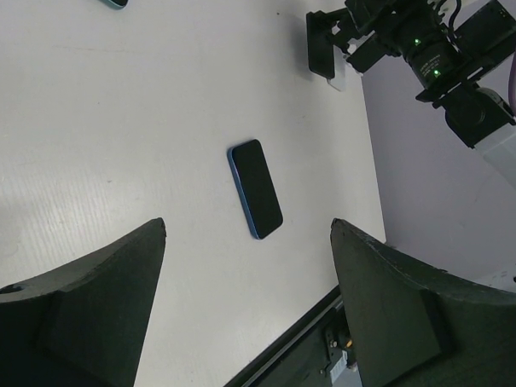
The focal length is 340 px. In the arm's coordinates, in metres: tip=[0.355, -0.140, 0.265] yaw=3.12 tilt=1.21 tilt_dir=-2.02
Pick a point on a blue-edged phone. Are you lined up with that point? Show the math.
Blue-edged phone: at (255, 188)
Spot straight below the gripper: (54, 228)
Error right in the picture: about 0.271 m
Error up in the picture: about 0.064 m
Picture right, in the arm's axes = (cos(yaw), sin(yaw)) = (cos(3.12), sin(3.12)) = (-1.000, 0.022)
Picture up, in the arm's axes = (-sin(yaw), cos(yaw)) = (-0.022, -1.000)
Move = error right * picture right + error up * picture up = 0.271 * (-1.000, 0.022) + 0.064 * (-0.022, -1.000) = (-0.272, -0.058) m
Target = tip + move = (0.355, -0.140) + (-0.272, -0.058) = (0.083, -0.198) m
Length of the move = sqrt((-0.272)^2 + (-0.058)^2) = 0.278 m
Lined up (within 0.02 m)? 0.278 >= 0.02, so no
